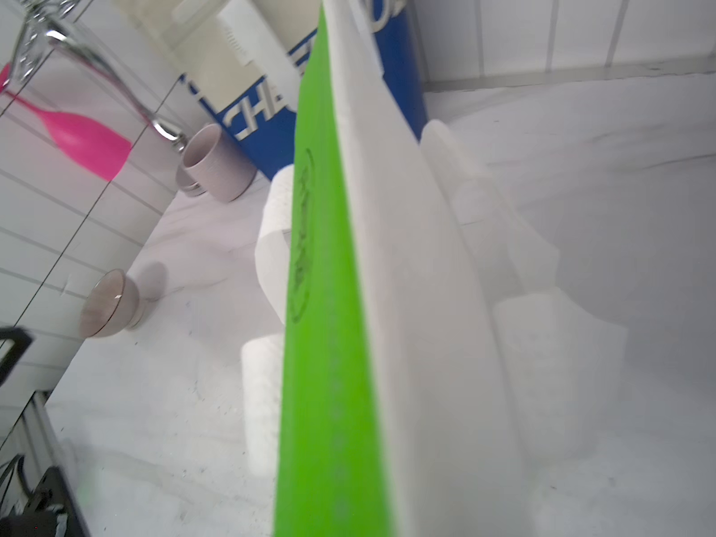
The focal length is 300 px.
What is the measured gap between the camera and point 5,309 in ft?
1.64

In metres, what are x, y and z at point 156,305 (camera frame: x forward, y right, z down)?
(0.508, -0.359, 0.062)

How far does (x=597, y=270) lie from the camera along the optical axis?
274mm

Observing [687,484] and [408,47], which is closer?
[687,484]

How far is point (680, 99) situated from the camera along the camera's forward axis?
311 mm

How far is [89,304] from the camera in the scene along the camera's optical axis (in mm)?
504

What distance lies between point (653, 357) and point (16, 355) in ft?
1.75

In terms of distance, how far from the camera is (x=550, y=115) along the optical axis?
1.175ft

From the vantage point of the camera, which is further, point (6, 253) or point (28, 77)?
point (6, 253)

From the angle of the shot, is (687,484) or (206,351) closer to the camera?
(687,484)

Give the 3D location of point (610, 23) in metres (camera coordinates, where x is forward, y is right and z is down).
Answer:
(0.325, 0.257, -0.234)

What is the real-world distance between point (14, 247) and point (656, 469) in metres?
0.88

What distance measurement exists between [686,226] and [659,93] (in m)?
0.15

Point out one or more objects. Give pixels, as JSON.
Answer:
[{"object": "green top band", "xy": [329, 289]}]

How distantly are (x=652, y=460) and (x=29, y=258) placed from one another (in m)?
0.87

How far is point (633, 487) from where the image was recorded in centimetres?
21.3

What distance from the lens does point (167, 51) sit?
0.24 metres

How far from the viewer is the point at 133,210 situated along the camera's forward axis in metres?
0.63
